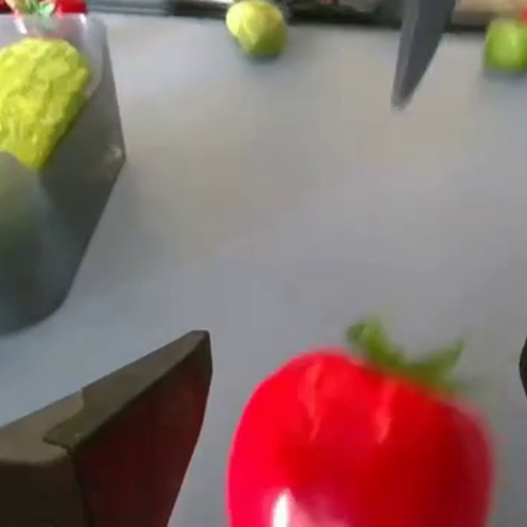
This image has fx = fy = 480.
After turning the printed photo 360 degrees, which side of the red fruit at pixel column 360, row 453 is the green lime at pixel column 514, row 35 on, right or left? right
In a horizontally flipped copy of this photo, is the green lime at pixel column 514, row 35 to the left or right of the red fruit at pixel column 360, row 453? left
